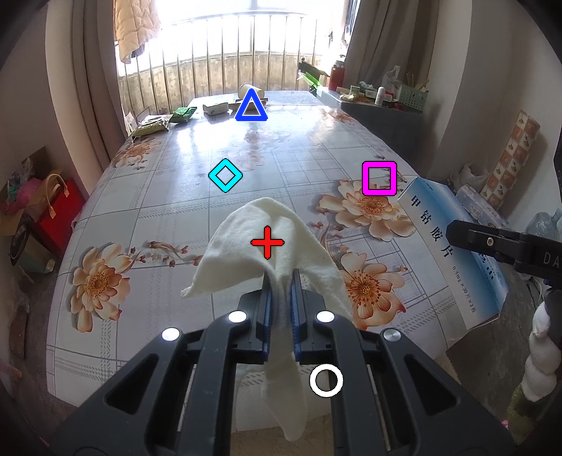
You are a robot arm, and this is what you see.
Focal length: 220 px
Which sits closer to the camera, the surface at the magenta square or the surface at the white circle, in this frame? The surface at the white circle
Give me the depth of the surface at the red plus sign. 12.0 cm
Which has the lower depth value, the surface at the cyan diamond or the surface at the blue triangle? The surface at the cyan diamond
